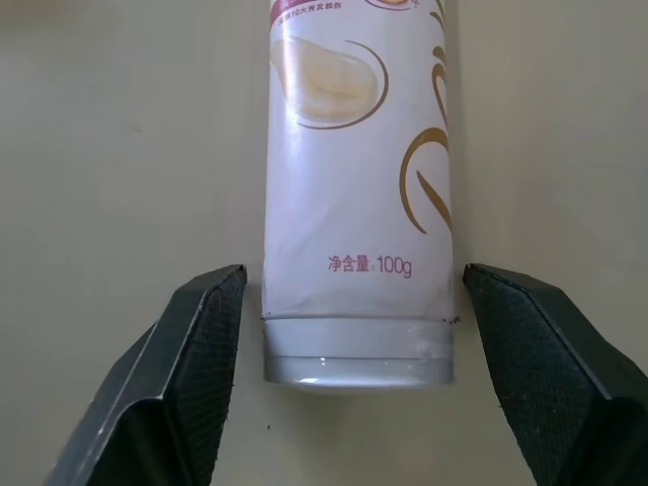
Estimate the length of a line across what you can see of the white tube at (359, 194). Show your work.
True span: about 4.2 cm
Edge pixels: (266, 194), (450, 194)
Span in the image = 450 - 266 = 184 px
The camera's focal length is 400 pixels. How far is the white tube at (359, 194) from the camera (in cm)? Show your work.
Distance = focal length * true span / span in the image = 400 * 4.2 / 184 = 9.1 cm
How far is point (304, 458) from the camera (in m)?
0.095
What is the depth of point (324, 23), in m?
0.092
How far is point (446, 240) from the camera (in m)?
0.087
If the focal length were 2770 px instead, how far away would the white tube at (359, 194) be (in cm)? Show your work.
Distance = focal length * true span / span in the image = 2770 * 4.2 / 184 = 63.2 cm
